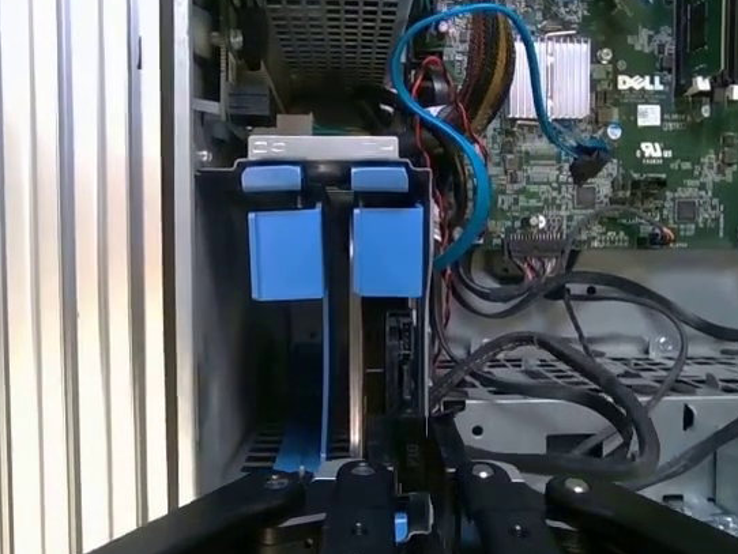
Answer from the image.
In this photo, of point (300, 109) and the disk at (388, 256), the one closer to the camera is the disk at (388, 256).
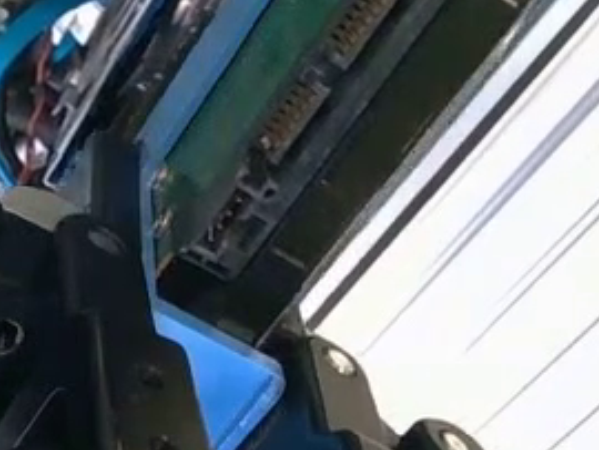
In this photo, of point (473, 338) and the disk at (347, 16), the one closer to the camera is the disk at (347, 16).
